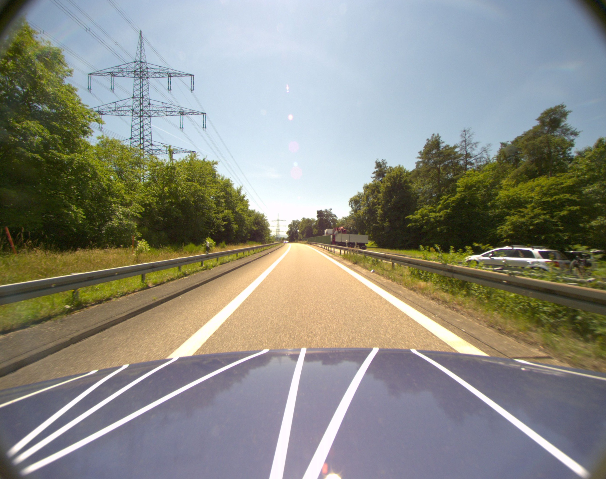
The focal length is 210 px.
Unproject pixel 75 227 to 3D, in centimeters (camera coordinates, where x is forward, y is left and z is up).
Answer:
(1124, 1207, 73)

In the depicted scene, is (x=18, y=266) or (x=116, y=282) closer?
(x=116, y=282)

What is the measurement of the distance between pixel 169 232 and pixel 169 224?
2104 mm

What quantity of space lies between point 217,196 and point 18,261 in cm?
2477

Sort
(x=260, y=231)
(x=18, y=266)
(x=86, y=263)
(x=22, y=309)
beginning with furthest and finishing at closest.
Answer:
(x=260, y=231) > (x=86, y=263) > (x=18, y=266) > (x=22, y=309)

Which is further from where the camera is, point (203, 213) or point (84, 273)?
point (203, 213)

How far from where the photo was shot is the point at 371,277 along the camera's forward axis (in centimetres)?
858

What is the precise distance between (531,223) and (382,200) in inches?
791

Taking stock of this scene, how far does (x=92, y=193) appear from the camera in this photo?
508 inches

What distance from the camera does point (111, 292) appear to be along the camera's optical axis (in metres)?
5.86

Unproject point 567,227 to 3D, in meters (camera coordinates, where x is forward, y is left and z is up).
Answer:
(21.21, -26.20, 1.45)

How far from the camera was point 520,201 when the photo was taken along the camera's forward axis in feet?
78.3

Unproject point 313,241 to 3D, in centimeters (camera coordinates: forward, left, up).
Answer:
(5076, -214, 16)

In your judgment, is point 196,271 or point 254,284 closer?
point 254,284

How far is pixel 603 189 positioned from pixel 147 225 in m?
42.8

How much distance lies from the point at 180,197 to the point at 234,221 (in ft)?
45.7

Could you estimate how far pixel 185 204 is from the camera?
21433 millimetres

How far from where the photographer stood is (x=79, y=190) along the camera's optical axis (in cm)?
1143

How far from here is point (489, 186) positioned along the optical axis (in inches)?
1192

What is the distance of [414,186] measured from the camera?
1436 inches

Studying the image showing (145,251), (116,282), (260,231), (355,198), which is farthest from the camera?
(260,231)

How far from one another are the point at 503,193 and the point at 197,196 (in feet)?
114

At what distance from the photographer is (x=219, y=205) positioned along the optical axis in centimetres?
3185
